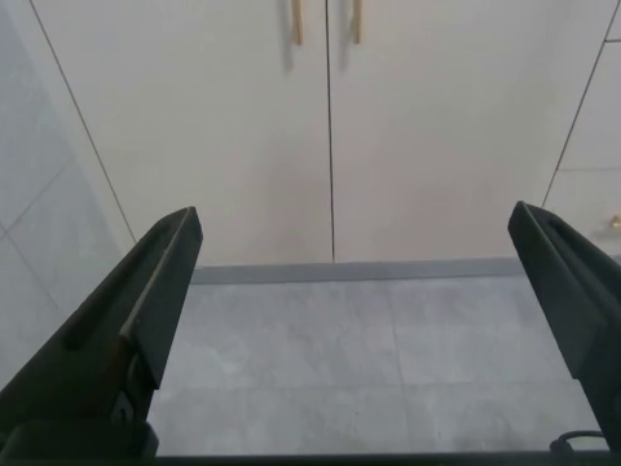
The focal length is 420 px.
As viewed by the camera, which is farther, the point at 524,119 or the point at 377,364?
the point at 377,364

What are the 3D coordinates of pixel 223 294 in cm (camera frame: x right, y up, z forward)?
(-20.7, -14.6, 100.5)

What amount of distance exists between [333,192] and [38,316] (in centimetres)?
50.4

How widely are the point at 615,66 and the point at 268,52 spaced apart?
0.529 m

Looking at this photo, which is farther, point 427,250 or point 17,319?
point 427,250

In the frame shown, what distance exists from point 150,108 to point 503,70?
55.1cm

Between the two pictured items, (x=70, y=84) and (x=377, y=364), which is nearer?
(x=70, y=84)

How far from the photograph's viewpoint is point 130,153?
72.8cm

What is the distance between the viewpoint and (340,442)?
740 mm

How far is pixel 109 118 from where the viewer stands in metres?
0.685

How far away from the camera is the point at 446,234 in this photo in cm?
86.1

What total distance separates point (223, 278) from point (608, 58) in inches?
33.73

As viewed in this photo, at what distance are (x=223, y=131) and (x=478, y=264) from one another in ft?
2.159

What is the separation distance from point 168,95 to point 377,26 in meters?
0.330

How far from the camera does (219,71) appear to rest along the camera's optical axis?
635 mm

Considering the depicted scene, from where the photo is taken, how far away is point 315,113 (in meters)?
0.680

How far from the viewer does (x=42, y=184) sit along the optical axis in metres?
0.631

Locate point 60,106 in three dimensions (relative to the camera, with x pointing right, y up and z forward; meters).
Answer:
(-0.392, 0.198, 0.670)

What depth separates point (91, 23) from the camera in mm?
590

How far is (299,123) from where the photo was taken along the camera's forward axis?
69.2 cm

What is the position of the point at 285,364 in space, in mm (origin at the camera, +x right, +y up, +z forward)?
(-52, -270, 863)
